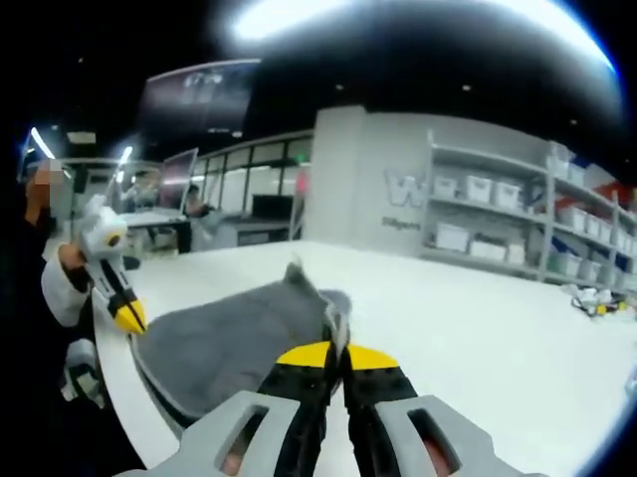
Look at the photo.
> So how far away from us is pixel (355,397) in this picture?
0.06 metres
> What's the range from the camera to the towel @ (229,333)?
0.26 metres
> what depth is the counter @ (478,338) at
0.30 metres
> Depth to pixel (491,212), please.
2.17 metres
